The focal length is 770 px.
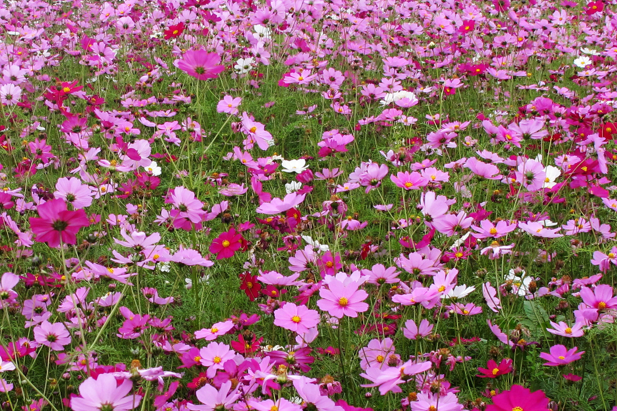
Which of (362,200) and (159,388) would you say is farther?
(362,200)

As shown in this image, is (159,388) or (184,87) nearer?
(159,388)

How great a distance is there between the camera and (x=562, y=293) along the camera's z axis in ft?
6.83

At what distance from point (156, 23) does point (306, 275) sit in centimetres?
341

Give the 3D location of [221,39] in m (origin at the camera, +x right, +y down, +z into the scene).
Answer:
(-0.52, -0.98, 4.44)

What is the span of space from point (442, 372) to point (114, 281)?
992 mm

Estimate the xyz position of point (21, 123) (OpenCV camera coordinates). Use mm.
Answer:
(-1368, -391, 3547)

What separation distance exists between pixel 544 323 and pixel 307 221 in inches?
31.6

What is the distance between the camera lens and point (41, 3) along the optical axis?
5.42 meters

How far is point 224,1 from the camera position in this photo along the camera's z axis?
16.3 ft

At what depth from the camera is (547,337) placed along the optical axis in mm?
2004

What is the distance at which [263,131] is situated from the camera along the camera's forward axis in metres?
2.87

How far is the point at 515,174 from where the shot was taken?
248 cm

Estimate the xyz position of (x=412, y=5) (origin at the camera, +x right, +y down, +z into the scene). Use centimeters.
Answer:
(64, -125, 481)

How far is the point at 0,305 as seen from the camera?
198cm

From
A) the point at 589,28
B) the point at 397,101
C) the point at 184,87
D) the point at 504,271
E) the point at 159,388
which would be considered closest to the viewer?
the point at 159,388

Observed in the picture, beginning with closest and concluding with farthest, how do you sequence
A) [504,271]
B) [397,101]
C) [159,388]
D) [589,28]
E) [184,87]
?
[159,388], [504,271], [397,101], [184,87], [589,28]

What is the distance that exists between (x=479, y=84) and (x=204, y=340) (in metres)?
2.80

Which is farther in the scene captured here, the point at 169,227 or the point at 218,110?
the point at 218,110

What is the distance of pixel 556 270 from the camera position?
237 centimetres

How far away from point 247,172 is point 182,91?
99cm

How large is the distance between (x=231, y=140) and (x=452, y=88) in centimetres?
108

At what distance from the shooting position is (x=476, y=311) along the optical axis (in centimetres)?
189
